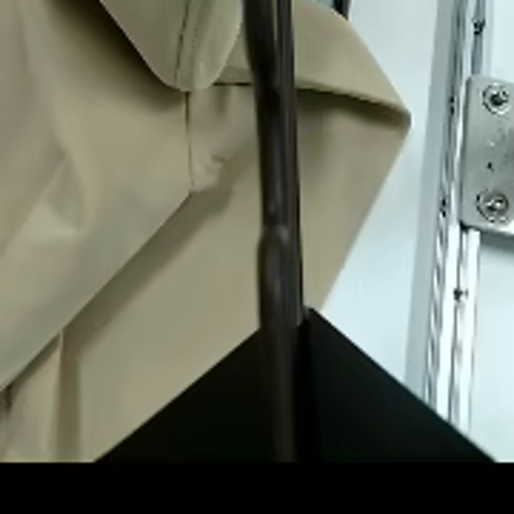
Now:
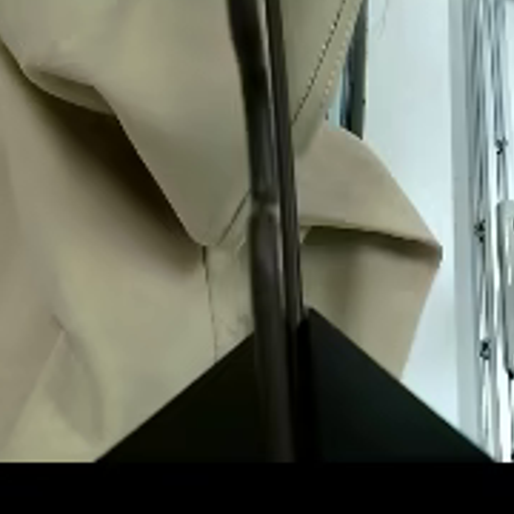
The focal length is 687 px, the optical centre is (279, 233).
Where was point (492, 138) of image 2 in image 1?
[471, 21]
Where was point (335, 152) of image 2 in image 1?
[312, 23]
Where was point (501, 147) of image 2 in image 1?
[479, 28]
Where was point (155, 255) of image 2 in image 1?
[140, 96]
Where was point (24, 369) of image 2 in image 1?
[34, 184]
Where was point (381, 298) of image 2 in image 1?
[348, 154]
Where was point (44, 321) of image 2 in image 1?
[51, 148]
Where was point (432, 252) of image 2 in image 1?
[400, 118]
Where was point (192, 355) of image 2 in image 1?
[168, 179]
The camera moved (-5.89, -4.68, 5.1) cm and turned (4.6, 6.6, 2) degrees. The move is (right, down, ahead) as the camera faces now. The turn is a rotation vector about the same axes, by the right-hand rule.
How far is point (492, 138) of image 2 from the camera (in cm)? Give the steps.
Same point in image 1: (471, 21)
Lens distortion: small
With the camera's turn undone = (471, 21) rotated by (-4.6, -6.6, -2) degrees = (379, 80)
Parallax in x = 379 - 492 = -113 px
Pixels from centre = 379 - 279 = 100 px
Depth = (focal length × move right - pixels from centre × move ahead) / parallax = (687 × (-5.89) - 100 × 5.1) / (-113) = (-4046.43 - 510) / (-113) = -4556.43 / (-113) = 40.3 cm
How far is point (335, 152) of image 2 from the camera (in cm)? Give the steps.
Same point in image 1: (312, 23)
Lens distortion: small
With the camera's turn undone = (312, 23) rotated by (-4.6, -6.6, -2) degrees = (227, 82)
Parallax in x = 227 - 335 = -108 px
Pixels from centre = 227 - 279 = -52 px
Depth = (focal length × move right - pixels from centre × move ahead) / parallax = (687 × (-5.89) - (-52) × 5.1) / (-108) = (-4046.43 - (-265.2)) / (-108) = -3781.23 / (-108) = 35.0 cm
